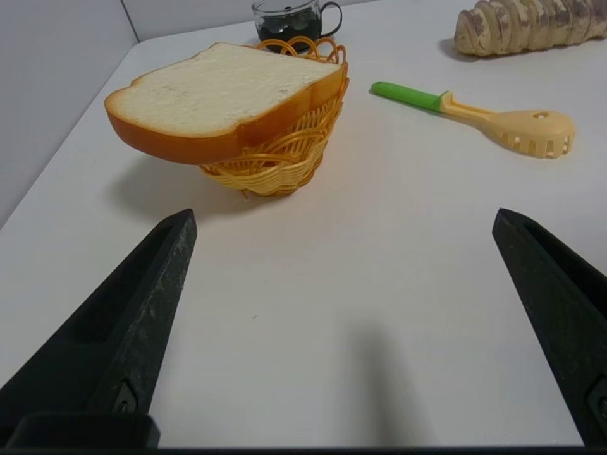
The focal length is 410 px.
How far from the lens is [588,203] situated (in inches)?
9.27

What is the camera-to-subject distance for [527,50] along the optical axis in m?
0.386

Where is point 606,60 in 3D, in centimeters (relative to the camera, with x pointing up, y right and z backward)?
(14.7, 26.8, -35.2)

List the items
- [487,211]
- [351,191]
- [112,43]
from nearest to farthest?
[487,211]
[351,191]
[112,43]

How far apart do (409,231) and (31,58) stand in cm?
37.1

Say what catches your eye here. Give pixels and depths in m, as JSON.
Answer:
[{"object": "yellow basket", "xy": [281, 158], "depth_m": 0.240}, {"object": "thick white bread slice", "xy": [223, 95], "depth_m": 0.245}]

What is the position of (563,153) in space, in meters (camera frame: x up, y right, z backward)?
(0.050, 0.175, -0.270)

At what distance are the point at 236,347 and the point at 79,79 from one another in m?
0.388

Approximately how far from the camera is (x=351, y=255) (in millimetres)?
235

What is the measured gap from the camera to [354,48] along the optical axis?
17.92 inches

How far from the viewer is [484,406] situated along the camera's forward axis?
0.543ft

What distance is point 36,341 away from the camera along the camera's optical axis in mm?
228

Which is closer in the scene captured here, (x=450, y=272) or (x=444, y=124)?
(x=450, y=272)

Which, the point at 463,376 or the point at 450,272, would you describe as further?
the point at 450,272

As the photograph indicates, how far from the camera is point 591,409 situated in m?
0.080

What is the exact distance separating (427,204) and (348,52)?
10.45 inches

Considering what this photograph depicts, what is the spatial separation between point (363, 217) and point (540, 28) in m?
0.270

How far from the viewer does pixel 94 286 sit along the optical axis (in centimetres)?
25.2
